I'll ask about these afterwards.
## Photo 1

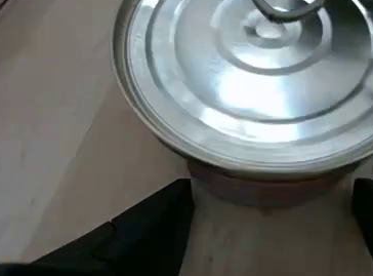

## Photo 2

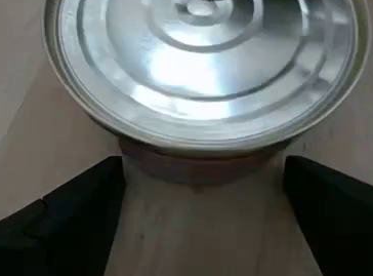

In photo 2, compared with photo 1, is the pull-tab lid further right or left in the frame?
Left.

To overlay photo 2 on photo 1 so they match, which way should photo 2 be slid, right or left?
Right.

